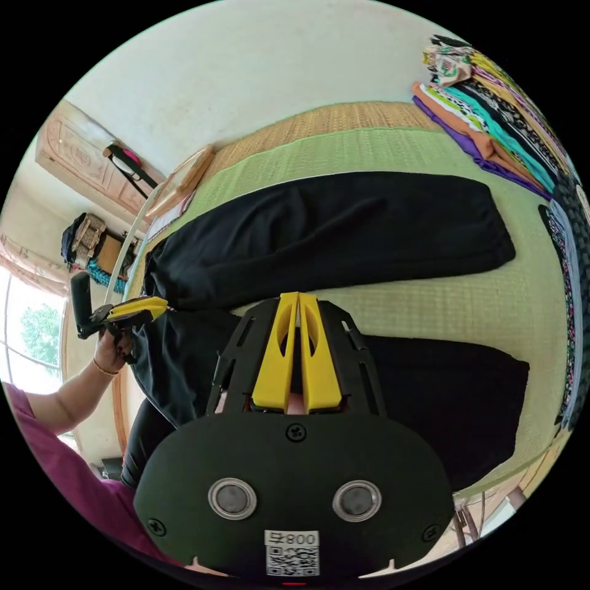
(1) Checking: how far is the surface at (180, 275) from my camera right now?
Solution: That's 0.452 meters.
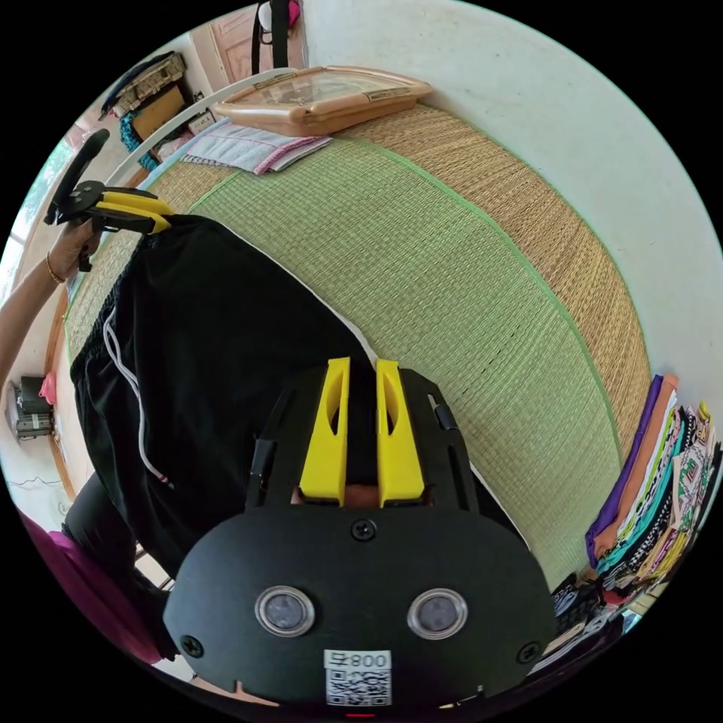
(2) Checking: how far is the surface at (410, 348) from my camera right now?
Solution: That's 0.245 meters.
